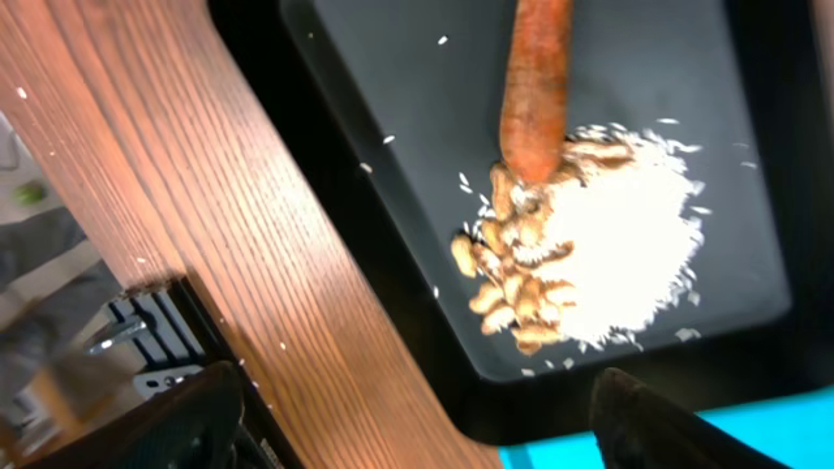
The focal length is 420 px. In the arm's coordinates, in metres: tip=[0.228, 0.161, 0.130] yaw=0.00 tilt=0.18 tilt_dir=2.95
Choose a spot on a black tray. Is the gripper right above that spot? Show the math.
Black tray: pixel (701, 41)
Spot straight below the gripper: (463, 196)
Gap right in the picture: about 0.091 m
Gap up in the picture: about 0.074 m
Picture right, in the arm's axes = (cos(yaw), sin(yaw)) = (cos(0.00), sin(0.00)) = (1.000, 0.000)
Picture up, in the arm's axes = (-sin(yaw), cos(yaw)) = (0.000, 1.000)
Move = gap right * picture right + gap up * picture up = 0.091 * (1.000, 0.000) + 0.074 * (0.000, 1.000) = (0.091, 0.074) m
Target = tip + move = (0.228, 0.161) + (0.091, 0.074) = (0.319, 0.235) m
Distance to move = sqrt(0.091^2 + 0.074^2) = 0.117 m
Lined up (within 0.02 m)? 0.117 >= 0.02, so no
